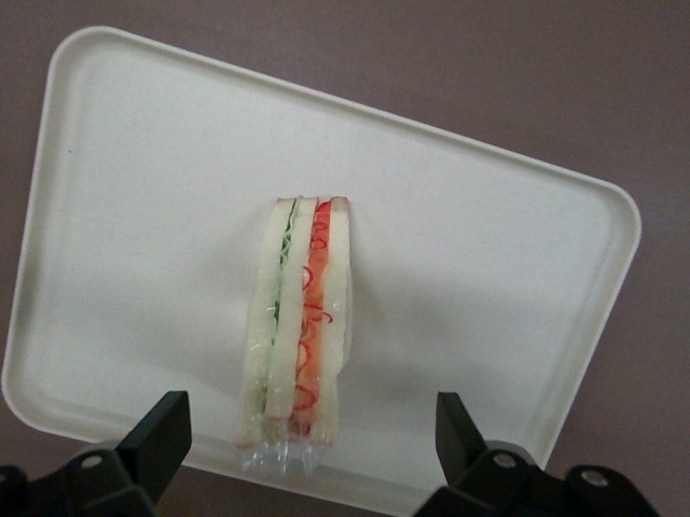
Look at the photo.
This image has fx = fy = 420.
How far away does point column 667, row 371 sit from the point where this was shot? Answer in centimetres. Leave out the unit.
30.1

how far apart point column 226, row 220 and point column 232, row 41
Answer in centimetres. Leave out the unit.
11.1

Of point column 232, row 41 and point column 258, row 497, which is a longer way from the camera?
point column 258, row 497

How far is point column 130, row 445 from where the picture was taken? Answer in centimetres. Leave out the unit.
11.4

